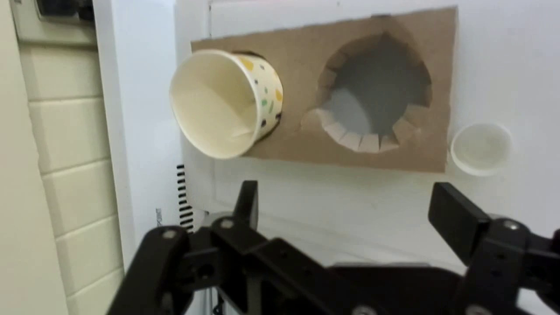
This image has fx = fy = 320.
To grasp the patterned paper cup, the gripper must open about 9.5 cm.
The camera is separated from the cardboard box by 25.6 cm.
